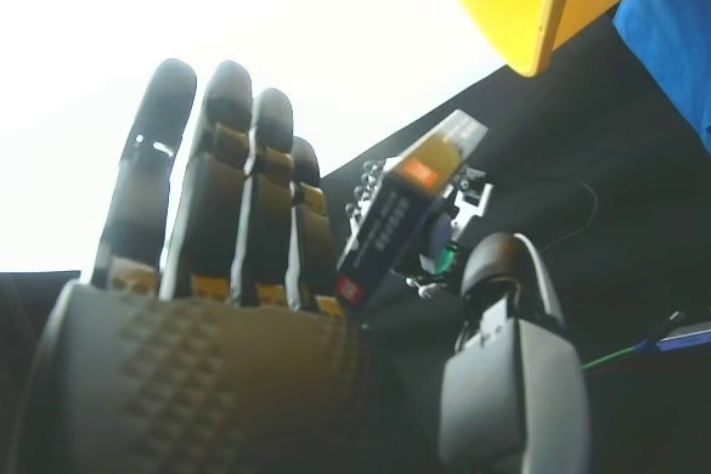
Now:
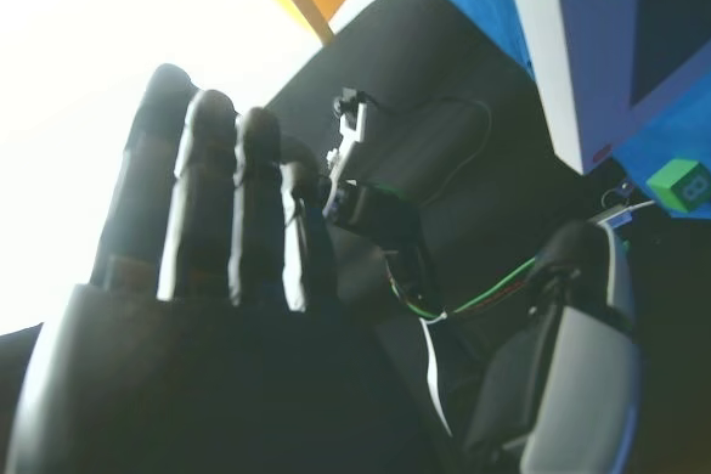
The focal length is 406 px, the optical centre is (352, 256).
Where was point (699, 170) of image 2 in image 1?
out of view
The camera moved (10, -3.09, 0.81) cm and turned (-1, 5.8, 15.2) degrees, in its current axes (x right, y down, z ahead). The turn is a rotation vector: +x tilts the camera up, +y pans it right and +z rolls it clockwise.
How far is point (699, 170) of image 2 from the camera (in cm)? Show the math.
In image 1: out of view, so can't triangulate
Estimated depth ≈ 33.7 cm
